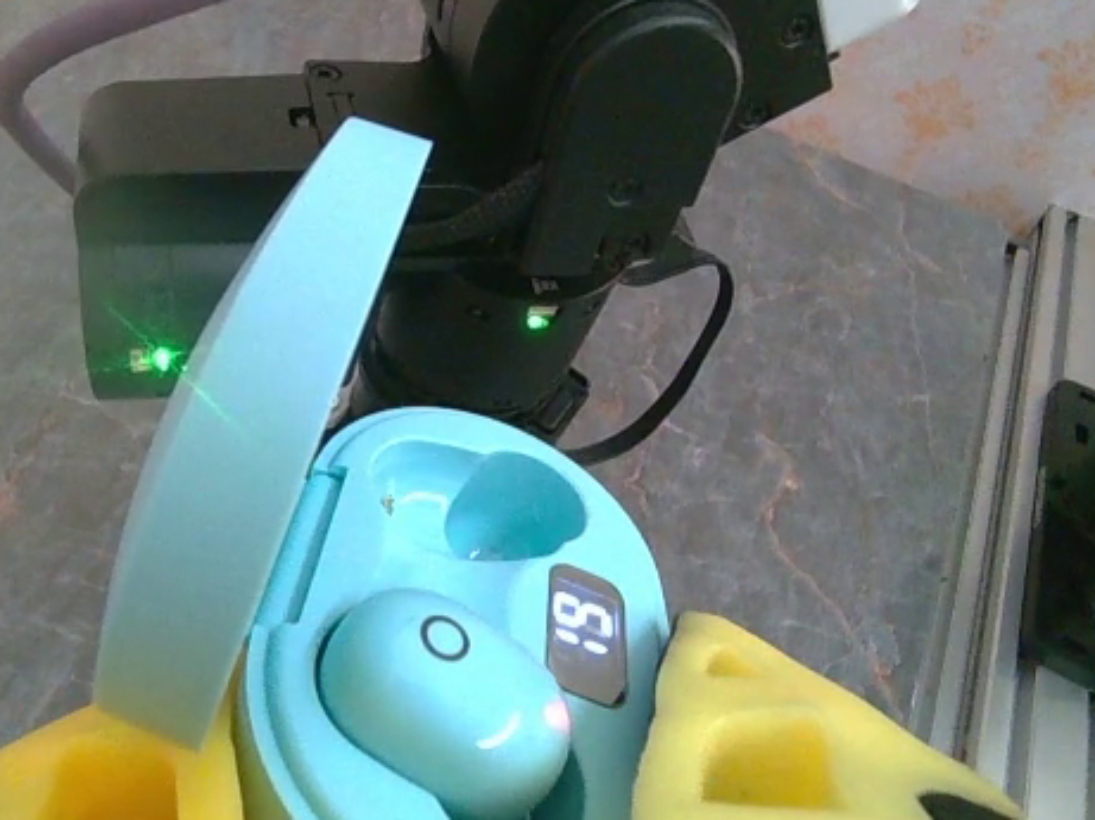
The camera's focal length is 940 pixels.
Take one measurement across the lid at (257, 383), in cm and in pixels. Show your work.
Actual span: about 5.4 cm
Opposite edges: (130, 717), (358, 122)
Apparent span = sqrt((358 - 130)^2 + (717 - 122)^2) = 637 px
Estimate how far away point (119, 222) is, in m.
0.181
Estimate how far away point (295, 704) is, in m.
0.072
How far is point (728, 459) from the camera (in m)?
0.459
